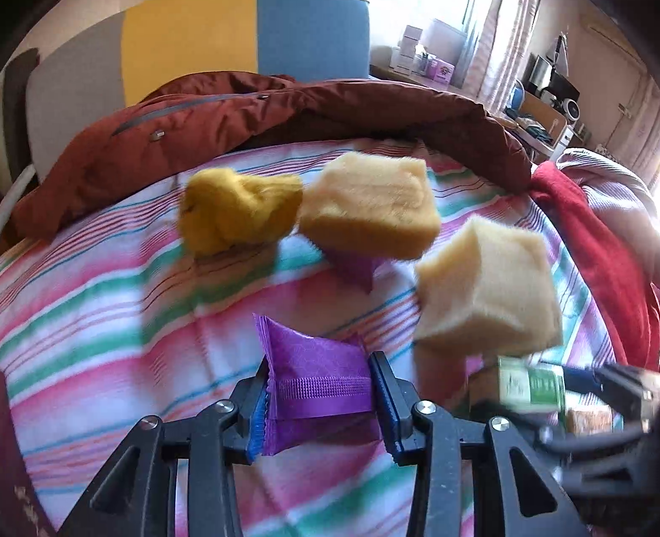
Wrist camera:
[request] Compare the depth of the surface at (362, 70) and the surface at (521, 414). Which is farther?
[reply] The surface at (362, 70)
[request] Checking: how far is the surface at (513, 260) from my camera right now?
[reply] About 9.9 cm
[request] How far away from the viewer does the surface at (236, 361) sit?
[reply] About 11.7 cm
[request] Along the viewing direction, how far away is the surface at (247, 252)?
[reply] About 15.8 cm
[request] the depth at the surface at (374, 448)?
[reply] About 10.3 cm
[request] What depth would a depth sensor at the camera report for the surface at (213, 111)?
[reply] About 20.0 cm
